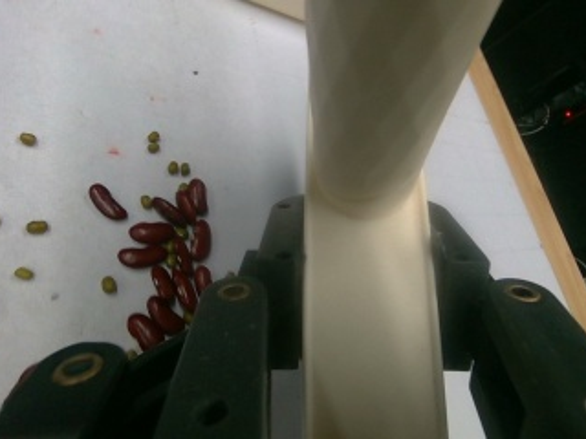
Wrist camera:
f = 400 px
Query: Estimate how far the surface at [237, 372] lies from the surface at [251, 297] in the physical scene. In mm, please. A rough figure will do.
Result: 18 millimetres.
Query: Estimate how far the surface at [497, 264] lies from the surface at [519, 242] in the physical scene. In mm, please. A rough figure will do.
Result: 44 millimetres.
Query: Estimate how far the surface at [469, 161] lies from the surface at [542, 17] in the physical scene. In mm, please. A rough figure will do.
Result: 1132 millimetres.
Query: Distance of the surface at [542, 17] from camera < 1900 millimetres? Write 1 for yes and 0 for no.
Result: 1
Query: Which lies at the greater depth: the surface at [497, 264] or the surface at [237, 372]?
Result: The surface at [497, 264].
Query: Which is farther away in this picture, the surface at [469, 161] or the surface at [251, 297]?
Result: The surface at [469, 161].
